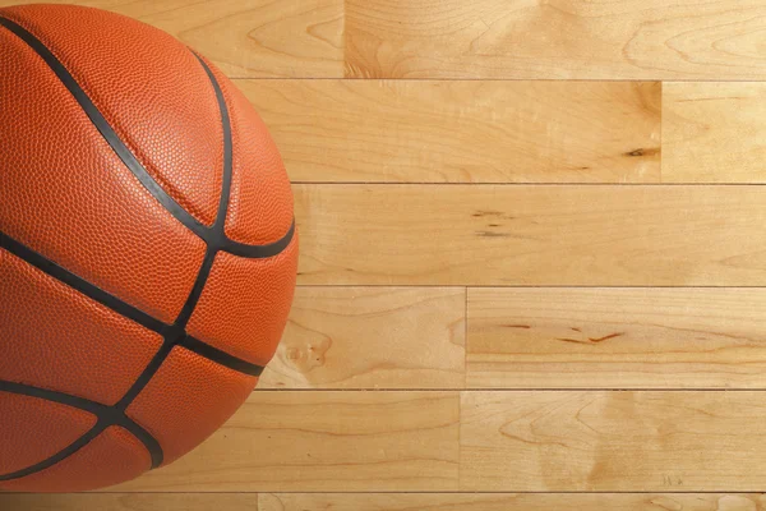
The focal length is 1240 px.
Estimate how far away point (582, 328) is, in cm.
68.9
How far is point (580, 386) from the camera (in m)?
0.689
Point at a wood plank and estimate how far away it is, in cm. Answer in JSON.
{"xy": [464, 130], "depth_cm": 68.4}
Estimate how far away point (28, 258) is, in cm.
47.7
